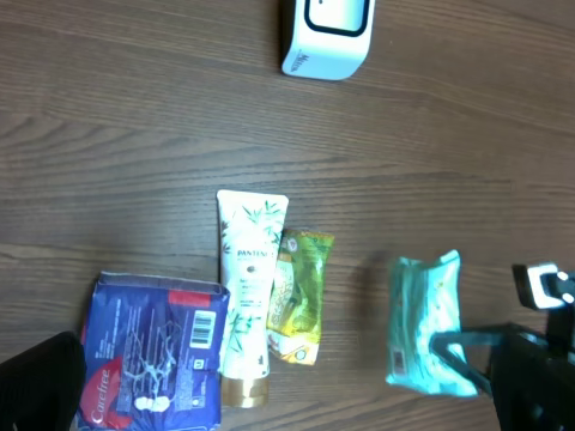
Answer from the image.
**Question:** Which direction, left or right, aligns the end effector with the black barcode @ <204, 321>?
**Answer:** left

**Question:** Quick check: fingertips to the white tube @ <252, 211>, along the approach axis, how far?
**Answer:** 0.302 m

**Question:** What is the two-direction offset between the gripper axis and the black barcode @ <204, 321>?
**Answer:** left 0.070 m and down 0.166 m

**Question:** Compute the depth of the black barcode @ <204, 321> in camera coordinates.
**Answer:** 0.351 m

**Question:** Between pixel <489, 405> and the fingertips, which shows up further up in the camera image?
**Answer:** the fingertips

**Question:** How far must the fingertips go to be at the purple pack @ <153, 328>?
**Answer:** 0.271 m

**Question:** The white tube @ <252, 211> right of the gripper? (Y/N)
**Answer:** N

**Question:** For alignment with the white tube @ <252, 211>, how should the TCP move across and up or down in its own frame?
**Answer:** left 0.032 m and down 0.104 m

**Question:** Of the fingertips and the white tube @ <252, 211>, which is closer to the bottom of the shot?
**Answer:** the fingertips

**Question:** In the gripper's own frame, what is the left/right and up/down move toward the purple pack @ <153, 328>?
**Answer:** left 0.111 m and down 0.162 m

